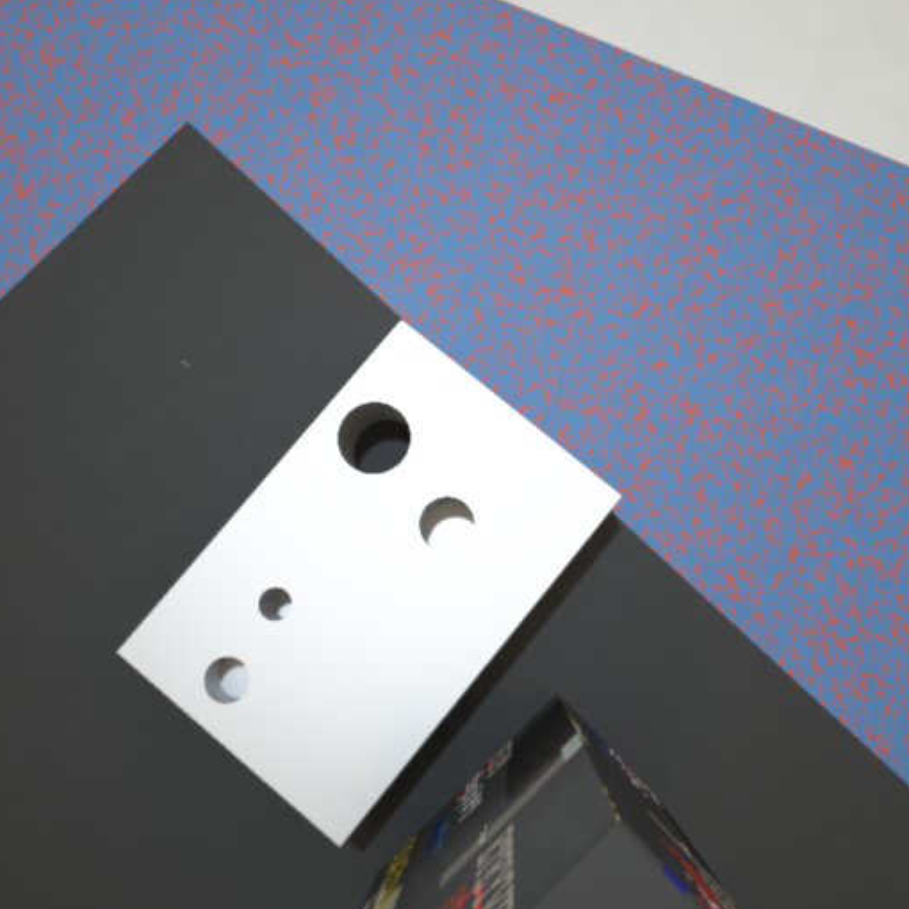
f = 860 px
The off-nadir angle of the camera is 10°.
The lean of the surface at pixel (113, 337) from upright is 90°.
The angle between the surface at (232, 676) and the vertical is 90°.
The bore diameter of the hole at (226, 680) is 1.5 cm.
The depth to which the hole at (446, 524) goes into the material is 2.2 cm.
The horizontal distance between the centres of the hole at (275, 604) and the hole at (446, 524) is 6.0 cm.
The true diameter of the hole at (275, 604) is 1.1 cm.
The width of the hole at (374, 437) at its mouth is 2.5 cm.
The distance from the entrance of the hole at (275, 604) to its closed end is 2.0 cm.
